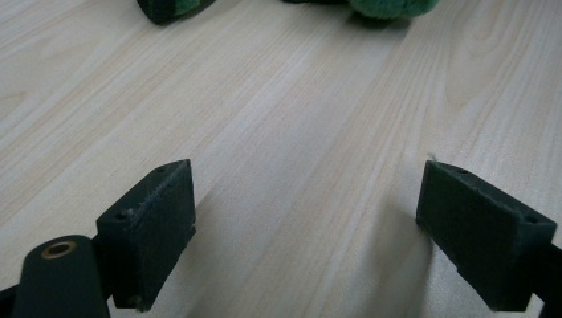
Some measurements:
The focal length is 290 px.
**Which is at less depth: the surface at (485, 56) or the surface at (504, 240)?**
That would be the surface at (504, 240).

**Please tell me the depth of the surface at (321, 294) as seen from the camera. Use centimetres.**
Close to 9.2 centimeters.

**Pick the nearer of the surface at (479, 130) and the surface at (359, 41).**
I'd say the surface at (479, 130).

